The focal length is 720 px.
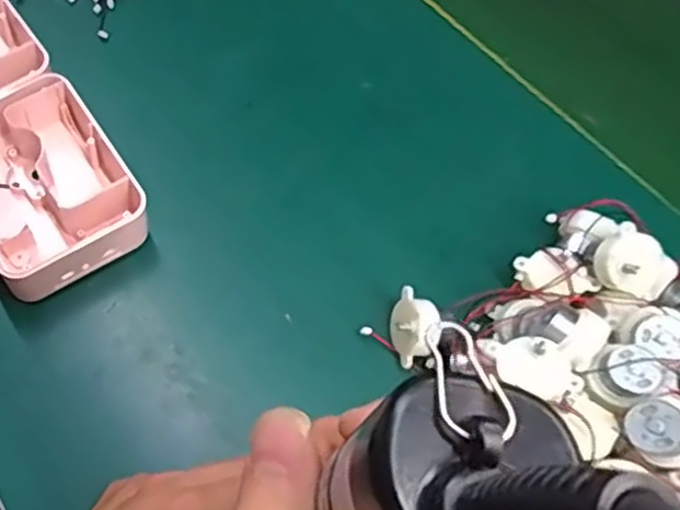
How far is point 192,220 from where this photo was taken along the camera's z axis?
470 millimetres

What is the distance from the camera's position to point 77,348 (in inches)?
16.51

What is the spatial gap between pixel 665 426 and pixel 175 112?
1.096 ft

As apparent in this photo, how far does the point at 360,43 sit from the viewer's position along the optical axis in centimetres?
55.1

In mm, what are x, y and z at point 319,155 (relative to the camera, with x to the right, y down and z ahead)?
(-18, -68, 509)

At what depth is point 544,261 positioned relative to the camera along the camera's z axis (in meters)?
0.457

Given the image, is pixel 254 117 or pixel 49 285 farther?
pixel 254 117

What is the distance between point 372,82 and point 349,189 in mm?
88

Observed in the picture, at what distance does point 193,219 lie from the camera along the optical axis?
18.54 inches

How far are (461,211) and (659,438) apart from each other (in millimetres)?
184

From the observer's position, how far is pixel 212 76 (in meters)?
0.519

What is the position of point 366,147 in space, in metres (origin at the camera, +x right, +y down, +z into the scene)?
(0.013, -0.074, 0.518)

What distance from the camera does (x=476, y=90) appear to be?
1.805 ft

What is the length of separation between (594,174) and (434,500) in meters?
0.434

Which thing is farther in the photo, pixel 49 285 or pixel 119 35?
pixel 119 35

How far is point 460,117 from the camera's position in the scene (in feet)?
1.765

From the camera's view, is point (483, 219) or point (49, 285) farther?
point (483, 219)

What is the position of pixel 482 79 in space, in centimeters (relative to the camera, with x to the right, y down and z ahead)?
(9.2, -12.4, 55.7)

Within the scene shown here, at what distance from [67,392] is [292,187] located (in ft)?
0.661

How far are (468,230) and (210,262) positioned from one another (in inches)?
6.51

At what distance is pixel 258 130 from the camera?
50.8 centimetres
